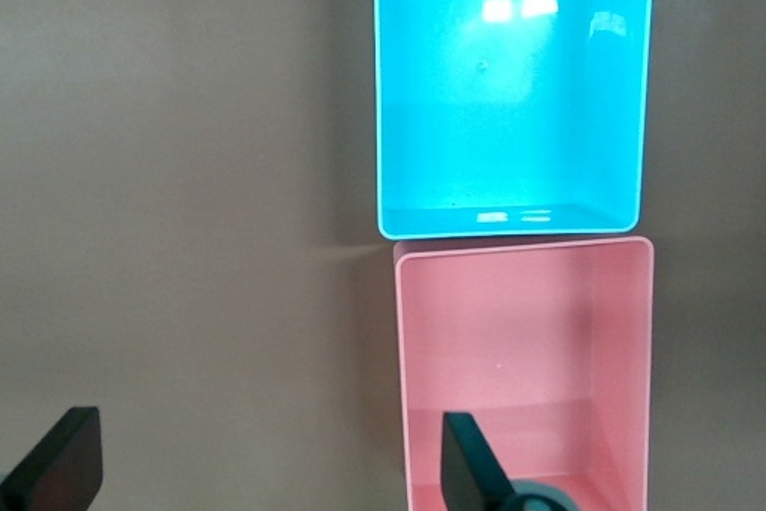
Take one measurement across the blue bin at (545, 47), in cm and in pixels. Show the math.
True span ≈ 24.8 cm
Edge pixels: (378, 50), (648, 46)
Span in pixels = √((648 − 378)² + (50 − 46)²) = 270 px
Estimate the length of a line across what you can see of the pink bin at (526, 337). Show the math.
True span ≈ 24.8 cm
Edge pixels: (402, 399), (647, 391)
Span in pixels = √((647 − 402)² + (399 − 391)²) = 245 px
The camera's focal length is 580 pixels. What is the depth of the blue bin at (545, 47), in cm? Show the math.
Depth = focal length × true span / span in pixels = 580 × 24.8 / 270 = 53.3 cm
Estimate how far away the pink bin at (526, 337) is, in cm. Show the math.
Depth = focal length × true span / span in pixels = 580 × 24.8 / 245 = 58.7 cm
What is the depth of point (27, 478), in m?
0.116
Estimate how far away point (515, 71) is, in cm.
60.5
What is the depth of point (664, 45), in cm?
59.8
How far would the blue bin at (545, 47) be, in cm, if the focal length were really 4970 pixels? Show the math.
Depth = focal length × true span / span in pixels = 4970 × 24.8 / 270 = 456.5 cm
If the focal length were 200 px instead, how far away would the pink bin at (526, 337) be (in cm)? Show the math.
Depth = focal length × true span / span in pixels = 200 × 24.8 / 245 = 20.2 cm
